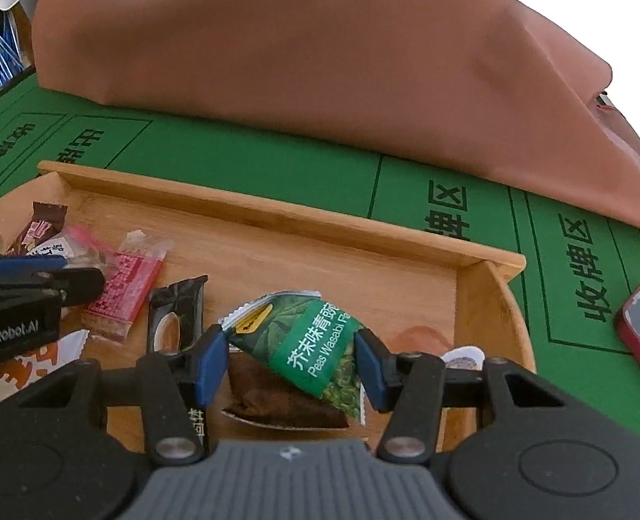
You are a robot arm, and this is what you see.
Q: So how far is the point at column 519, row 313 from the point at column 375, row 114?
[A] 215 mm [B] 144 mm [C] 96 mm
A: [A] 215 mm
Q: Out of the point at column 519, row 313 and the point at column 515, row 164, which is closer in?
[A] the point at column 515, row 164 [B] the point at column 519, row 313
A: [B] the point at column 519, row 313
Q: Need to know the nearer one: the point at column 375, row 114 or the point at column 250, row 403.
[A] the point at column 375, row 114 [B] the point at column 250, row 403
A: [B] the point at column 250, row 403
Q: what is distance of the point at column 29, row 331 to the camera
[A] 152 mm [B] 104 mm
A: [B] 104 mm
Q: What distance is the point at column 325, row 292 from the camera at?
[A] 228 mm [B] 462 mm [C] 112 mm [D] 935 mm
A: [A] 228 mm
Q: Depth reading at the point at column 11, row 134?
[A] 356 mm [B] 167 mm
A: [A] 356 mm
Q: Say how far the point at column 29, row 331 is from the point at column 325, row 292.
[A] 308 mm [B] 159 mm [C] 596 mm
A: [B] 159 mm
